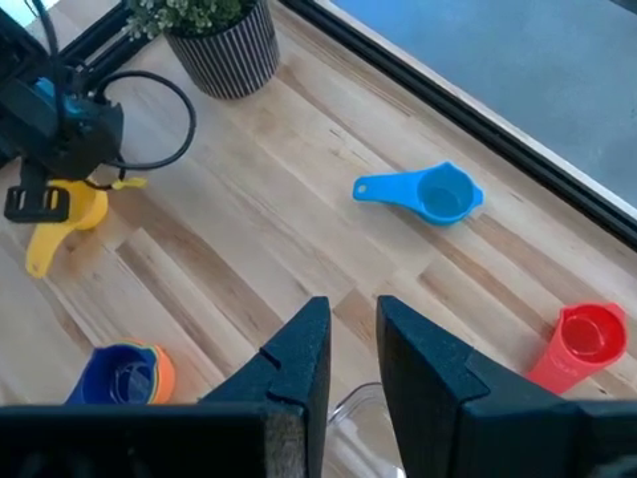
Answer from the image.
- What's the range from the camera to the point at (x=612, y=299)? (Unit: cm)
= 45
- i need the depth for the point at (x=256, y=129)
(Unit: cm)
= 57
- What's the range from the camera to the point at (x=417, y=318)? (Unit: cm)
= 9
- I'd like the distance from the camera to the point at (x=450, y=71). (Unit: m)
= 1.56
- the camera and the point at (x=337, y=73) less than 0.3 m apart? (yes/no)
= no
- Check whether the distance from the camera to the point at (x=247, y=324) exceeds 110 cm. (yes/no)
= no
